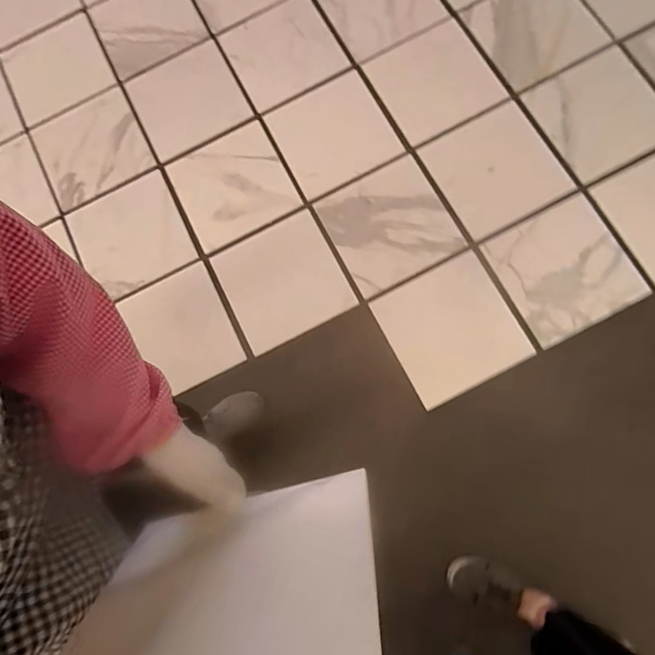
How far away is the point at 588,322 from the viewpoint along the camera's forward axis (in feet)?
3.698

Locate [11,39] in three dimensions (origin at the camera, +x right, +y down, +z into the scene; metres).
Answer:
(-1.097, -0.998, 1.578)

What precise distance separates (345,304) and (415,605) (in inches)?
28.74

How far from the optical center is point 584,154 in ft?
4.040

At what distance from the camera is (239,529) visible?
1.730ft

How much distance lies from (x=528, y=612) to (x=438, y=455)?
366 mm

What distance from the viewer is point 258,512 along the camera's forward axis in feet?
1.807

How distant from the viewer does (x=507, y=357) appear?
1.131 metres

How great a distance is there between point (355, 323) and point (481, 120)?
64.9cm

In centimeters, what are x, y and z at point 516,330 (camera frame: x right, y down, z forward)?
(47.5, 0.7, 114.5)

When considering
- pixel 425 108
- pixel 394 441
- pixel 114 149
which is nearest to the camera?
pixel 394 441

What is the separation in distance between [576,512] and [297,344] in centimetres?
84.2

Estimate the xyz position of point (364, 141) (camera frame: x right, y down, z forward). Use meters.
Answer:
(0.109, -0.545, 1.336)

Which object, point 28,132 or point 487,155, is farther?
point 28,132

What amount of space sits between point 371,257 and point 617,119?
0.766m

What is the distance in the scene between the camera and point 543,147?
3.983 feet

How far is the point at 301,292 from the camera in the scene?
121.0 centimetres

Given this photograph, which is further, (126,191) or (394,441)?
(126,191)

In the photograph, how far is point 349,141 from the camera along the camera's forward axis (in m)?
1.355

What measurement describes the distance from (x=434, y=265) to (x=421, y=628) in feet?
2.843

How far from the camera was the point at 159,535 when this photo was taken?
57.0cm

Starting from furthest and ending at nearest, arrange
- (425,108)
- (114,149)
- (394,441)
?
(114,149)
(425,108)
(394,441)

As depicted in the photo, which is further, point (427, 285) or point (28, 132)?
point (28, 132)
